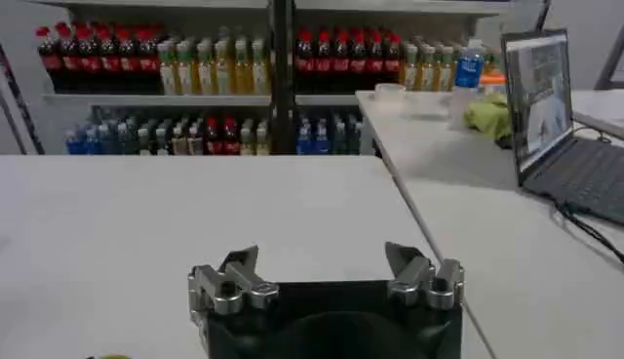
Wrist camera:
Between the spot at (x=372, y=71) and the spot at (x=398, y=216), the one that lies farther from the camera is the spot at (x=372, y=71).
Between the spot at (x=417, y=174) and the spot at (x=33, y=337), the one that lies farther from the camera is the spot at (x=417, y=174).
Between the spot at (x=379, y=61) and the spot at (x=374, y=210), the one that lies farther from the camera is the spot at (x=379, y=61).
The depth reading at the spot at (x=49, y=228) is 16.5 inches.
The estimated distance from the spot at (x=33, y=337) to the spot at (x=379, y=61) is 51.1 inches.
